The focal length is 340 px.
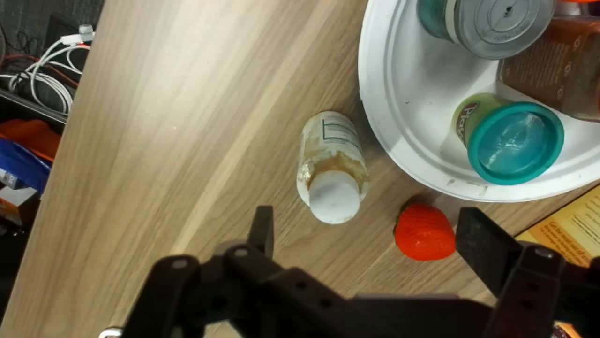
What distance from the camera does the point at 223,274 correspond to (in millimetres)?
111

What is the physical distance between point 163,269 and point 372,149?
193mm

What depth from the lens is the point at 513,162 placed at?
0.692ft

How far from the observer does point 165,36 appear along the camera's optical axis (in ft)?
0.77

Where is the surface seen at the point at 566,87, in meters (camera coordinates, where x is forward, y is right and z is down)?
(0.166, 0.128, -0.040)

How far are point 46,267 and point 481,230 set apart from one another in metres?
0.40

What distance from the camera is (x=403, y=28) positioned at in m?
0.22

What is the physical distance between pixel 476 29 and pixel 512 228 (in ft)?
0.65

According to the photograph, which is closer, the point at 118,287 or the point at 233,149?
the point at 233,149

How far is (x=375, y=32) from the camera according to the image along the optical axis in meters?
0.21

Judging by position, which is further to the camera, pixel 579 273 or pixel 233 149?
pixel 233 149

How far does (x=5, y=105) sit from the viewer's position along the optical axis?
53.03 inches

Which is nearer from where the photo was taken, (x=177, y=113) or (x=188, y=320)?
(x=188, y=320)

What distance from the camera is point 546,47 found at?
0.18 m

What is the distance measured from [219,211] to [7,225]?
1339 mm

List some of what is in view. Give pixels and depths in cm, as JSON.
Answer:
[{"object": "teal-lidded Play-Doh tub", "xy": [513, 141], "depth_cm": 20.4}, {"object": "orange plushie", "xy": [424, 232], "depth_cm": 25.2}, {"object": "white-capped pill bottle", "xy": [334, 160], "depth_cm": 18.6}, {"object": "white plate", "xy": [408, 122], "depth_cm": 24.4}]

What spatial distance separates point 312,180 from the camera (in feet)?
0.61

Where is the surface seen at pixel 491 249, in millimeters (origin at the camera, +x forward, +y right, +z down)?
(131, 72, 30)
